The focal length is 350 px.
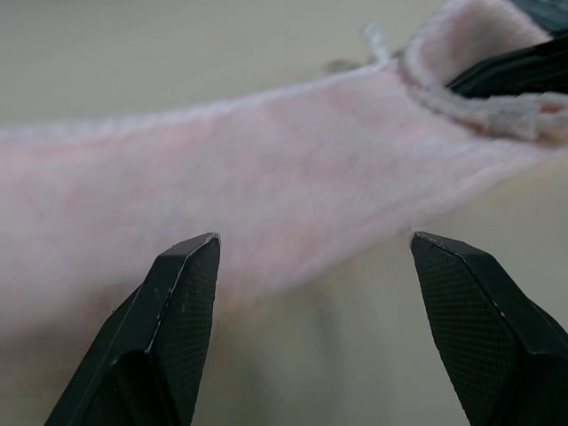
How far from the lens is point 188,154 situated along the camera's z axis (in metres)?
0.17

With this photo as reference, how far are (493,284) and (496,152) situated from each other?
138mm

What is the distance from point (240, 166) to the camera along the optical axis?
0.17 m

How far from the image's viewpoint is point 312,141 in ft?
0.60

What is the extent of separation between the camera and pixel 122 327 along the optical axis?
0.06m

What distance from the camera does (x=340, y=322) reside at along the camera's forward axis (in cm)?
12.4

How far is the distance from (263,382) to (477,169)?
0.14 metres

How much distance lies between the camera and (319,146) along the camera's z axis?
18.0cm

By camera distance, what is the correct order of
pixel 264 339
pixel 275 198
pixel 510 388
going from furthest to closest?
pixel 275 198 > pixel 264 339 > pixel 510 388

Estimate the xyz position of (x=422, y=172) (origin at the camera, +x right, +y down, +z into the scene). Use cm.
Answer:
(6.8, -2.0, 17.0)

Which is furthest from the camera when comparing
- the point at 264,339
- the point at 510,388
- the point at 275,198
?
the point at 275,198

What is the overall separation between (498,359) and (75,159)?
18.2 cm

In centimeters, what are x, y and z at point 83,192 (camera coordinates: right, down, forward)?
(-8.9, -1.0, 15.4)

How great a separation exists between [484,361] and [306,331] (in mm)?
64

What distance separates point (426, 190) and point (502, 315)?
0.11 m

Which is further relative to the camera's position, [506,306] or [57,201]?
[57,201]

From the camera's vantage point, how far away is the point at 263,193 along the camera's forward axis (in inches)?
6.21

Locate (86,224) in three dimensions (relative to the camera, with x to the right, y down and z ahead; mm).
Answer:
(-83, 4, 146)

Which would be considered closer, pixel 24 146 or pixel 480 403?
pixel 480 403

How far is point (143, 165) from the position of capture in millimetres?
167

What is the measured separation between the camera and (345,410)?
10.6cm

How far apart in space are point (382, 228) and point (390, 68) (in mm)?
136
